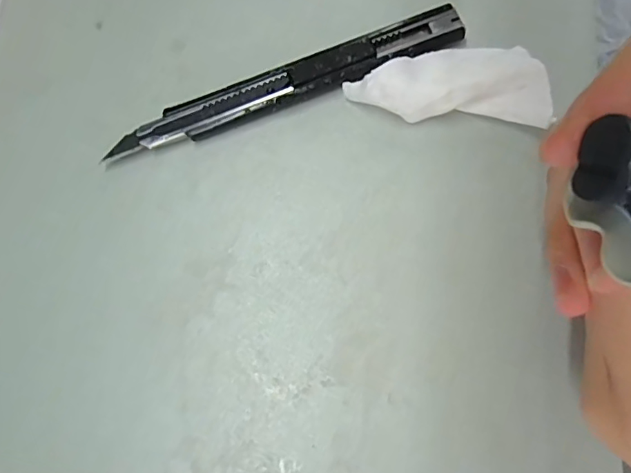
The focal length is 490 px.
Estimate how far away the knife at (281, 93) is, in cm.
19.5
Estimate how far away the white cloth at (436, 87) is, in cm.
19.1
